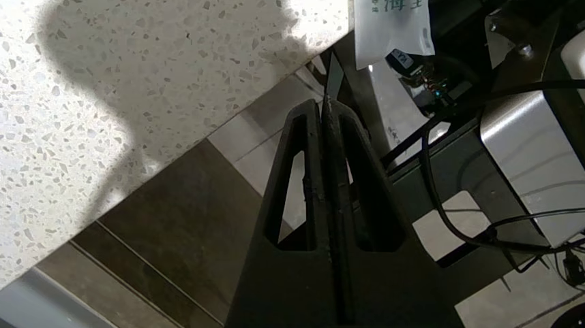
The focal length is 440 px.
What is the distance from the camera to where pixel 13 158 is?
8.44 inches

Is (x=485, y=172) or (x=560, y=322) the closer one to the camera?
(x=485, y=172)

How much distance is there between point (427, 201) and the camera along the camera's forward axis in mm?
344

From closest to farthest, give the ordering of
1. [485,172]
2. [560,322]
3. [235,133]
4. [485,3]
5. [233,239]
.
1. [485,172]
2. [485,3]
3. [233,239]
4. [235,133]
5. [560,322]

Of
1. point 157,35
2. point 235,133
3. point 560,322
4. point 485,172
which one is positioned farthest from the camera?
point 560,322

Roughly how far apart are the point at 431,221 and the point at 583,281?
5.444 feet

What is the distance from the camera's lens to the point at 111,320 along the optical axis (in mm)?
625

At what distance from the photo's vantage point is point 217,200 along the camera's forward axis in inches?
40.45

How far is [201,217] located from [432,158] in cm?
66.1

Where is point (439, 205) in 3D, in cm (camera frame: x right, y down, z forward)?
(11.1, 3.1, 33.9)

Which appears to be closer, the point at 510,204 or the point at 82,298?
the point at 510,204

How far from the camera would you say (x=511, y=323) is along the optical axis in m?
1.727

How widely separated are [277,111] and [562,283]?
1.272 meters

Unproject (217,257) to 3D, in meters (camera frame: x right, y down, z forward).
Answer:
(-0.146, 0.180, 0.872)

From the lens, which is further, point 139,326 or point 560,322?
point 560,322

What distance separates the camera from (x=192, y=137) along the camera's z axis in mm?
219

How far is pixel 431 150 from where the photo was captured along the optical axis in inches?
12.75

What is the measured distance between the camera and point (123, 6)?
185mm

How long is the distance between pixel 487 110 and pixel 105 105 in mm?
252

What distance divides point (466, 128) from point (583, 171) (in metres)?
0.103

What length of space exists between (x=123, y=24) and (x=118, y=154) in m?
0.066

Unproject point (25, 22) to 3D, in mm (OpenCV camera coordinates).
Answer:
(-115, -61, 184)

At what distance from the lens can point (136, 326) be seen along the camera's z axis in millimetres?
636
